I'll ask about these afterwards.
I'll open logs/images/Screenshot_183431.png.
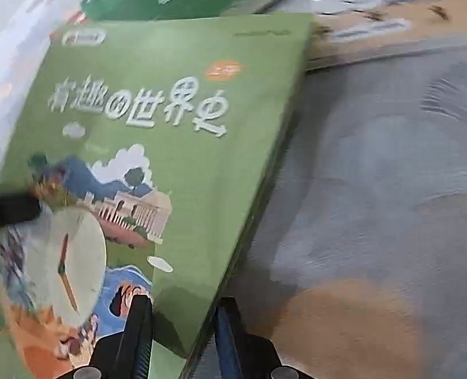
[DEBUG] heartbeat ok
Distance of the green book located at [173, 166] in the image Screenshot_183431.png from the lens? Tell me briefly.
Roughly 136 mm.

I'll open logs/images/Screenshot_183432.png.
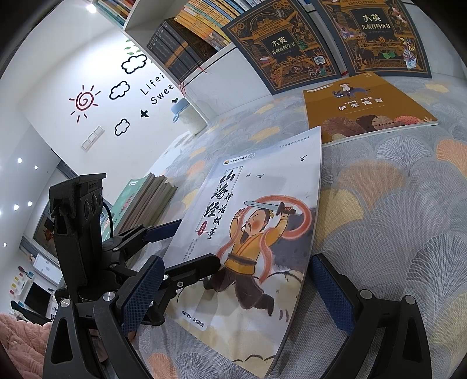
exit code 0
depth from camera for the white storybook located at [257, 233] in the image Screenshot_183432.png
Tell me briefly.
Looks like 144 mm.

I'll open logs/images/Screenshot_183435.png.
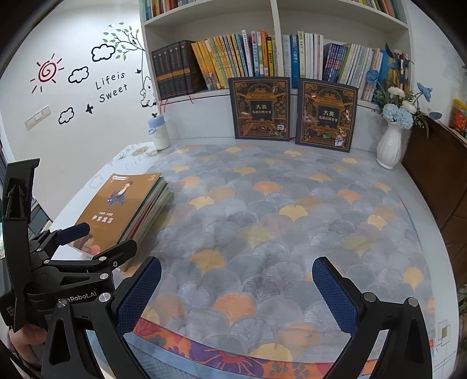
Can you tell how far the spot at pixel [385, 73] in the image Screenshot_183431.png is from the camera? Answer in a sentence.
I'd estimate 126 mm.

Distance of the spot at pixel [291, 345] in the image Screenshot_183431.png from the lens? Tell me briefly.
102 mm from the camera.

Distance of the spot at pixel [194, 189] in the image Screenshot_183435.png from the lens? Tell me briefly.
Maybe 422 mm.

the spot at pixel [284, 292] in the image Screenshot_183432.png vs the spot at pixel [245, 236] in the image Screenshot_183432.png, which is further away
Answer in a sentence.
The spot at pixel [245, 236] in the image Screenshot_183432.png sits farther back.

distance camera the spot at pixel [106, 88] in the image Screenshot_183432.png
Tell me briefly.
Roughly 1088 mm from the viewpoint.

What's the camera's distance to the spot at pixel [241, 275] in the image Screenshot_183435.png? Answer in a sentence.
It's about 259 mm away.

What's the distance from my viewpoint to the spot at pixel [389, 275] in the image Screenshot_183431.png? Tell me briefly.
Maybe 98 mm.

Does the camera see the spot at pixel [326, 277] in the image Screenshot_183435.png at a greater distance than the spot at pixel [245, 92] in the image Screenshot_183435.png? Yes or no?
no

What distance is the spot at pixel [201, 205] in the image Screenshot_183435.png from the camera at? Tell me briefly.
380 mm or so.

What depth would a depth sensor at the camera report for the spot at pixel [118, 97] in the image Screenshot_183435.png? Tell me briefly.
Depth: 1328 mm.

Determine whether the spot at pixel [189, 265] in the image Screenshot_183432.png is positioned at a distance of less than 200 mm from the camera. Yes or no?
yes

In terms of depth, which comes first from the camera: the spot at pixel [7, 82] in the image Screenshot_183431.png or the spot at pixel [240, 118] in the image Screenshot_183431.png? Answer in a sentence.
It looks like the spot at pixel [240, 118] in the image Screenshot_183431.png is nearer.

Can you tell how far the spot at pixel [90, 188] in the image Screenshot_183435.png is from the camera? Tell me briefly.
Depth: 533 mm.

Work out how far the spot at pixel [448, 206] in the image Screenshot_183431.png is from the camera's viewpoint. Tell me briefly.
Roughly 97 mm from the viewpoint.

